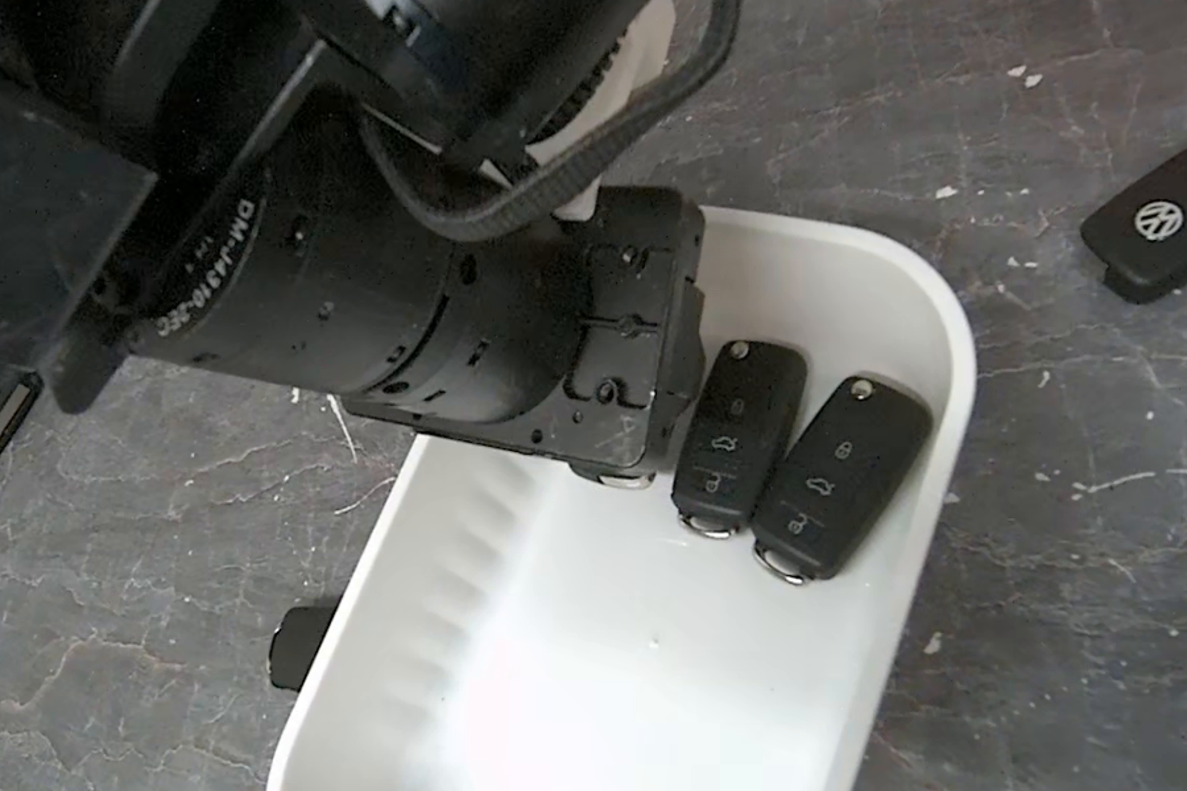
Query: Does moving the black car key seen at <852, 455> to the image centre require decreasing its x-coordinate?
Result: yes
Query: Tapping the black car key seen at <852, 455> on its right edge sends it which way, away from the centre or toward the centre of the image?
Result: toward the centre
